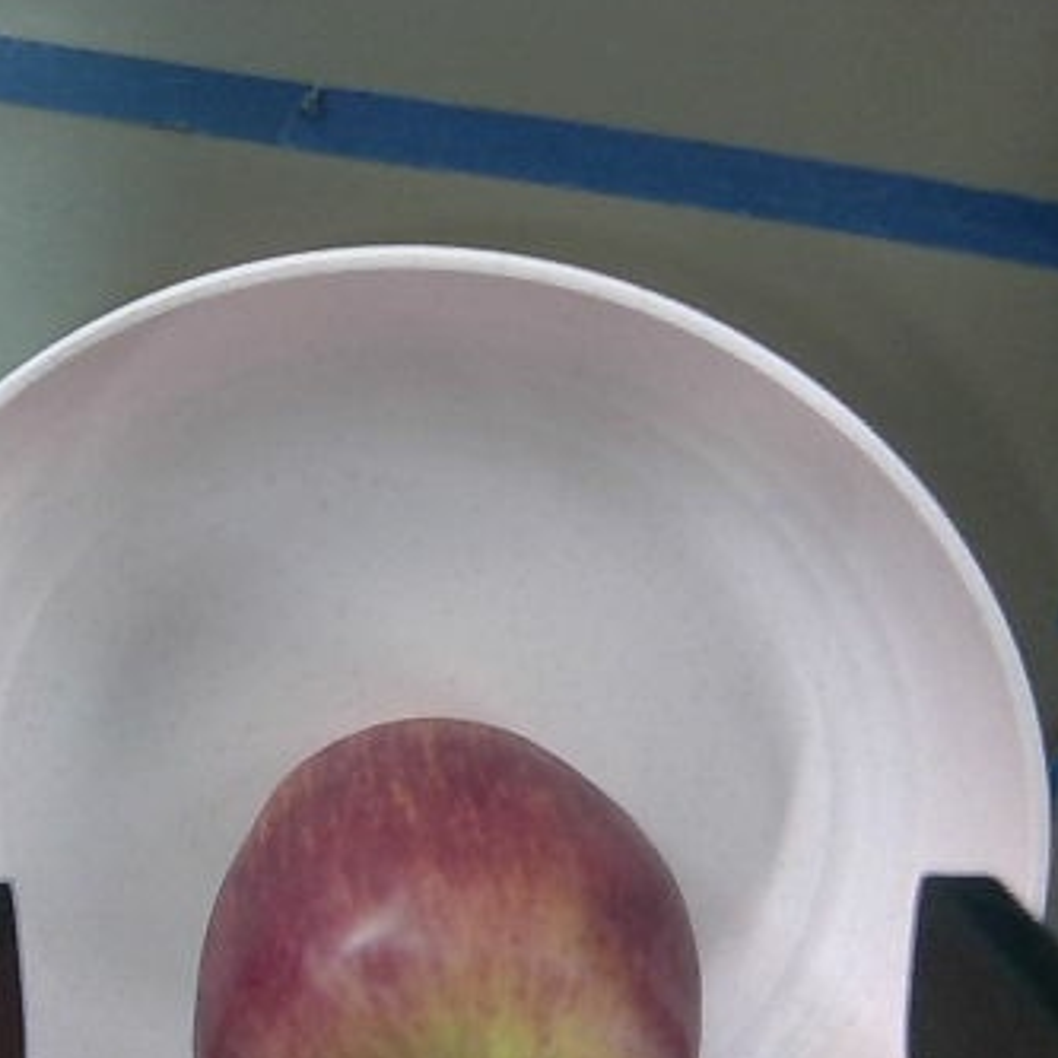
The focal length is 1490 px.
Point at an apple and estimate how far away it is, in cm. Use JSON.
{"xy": [449, 989], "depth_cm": 18.9}
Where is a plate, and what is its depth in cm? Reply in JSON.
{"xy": [316, 497], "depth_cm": 23.7}
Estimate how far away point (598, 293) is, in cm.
20.2
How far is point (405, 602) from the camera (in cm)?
24.2
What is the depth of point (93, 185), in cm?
23.2
